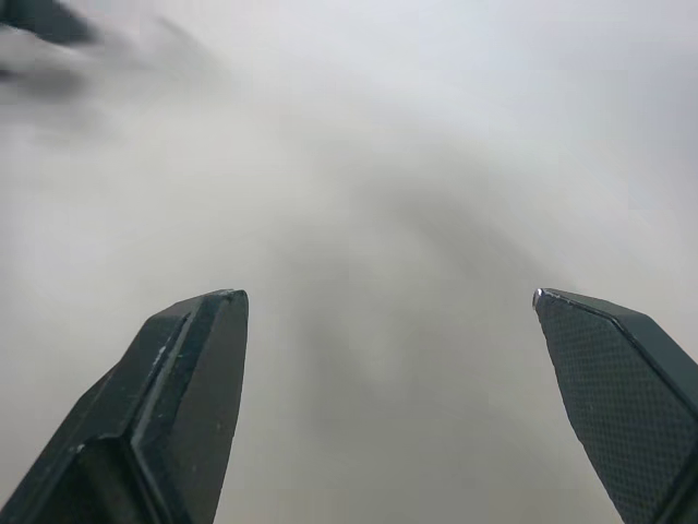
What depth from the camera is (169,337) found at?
0.068 metres

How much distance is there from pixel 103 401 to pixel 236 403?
0.098ft

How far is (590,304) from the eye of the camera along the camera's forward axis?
0.271 feet

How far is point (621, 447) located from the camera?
7.0cm

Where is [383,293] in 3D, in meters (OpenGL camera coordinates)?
(0.011, -0.010, -0.145)

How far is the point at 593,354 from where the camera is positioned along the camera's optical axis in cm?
7.7

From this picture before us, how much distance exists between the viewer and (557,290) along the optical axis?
0.098m

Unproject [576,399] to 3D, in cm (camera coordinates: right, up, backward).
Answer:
(4.5, -2.7, -8.4)

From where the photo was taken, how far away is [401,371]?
121 mm

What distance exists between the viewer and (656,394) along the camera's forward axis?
0.063 m

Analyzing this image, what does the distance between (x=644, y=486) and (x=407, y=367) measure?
0.065 meters

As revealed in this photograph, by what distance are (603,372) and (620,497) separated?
0.066ft

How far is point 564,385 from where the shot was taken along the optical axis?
0.088 m

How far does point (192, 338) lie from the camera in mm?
69

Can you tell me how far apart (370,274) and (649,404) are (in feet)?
0.316

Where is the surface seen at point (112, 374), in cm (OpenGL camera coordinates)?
(-3.5, -1.6, -6.1)
